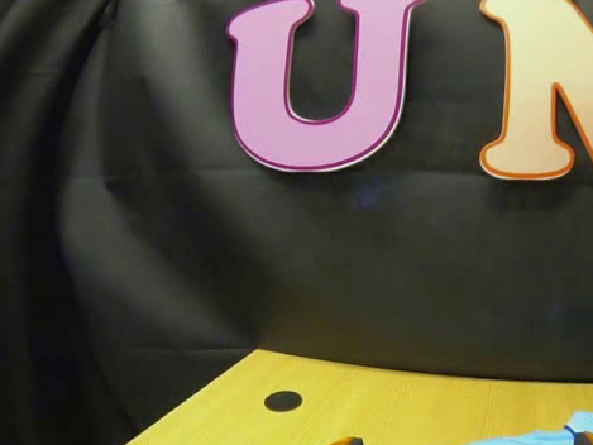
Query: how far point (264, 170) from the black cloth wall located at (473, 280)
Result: 337 millimetres
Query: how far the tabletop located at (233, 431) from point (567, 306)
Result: 463 millimetres
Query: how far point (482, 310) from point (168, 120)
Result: 604 millimetres
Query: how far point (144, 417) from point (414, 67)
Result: 824 millimetres
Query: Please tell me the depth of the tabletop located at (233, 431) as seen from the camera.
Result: 436 millimetres
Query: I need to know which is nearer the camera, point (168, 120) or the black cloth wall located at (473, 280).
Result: The black cloth wall located at (473, 280)
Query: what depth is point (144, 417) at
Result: 697 millimetres
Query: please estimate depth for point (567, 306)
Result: 411 millimetres
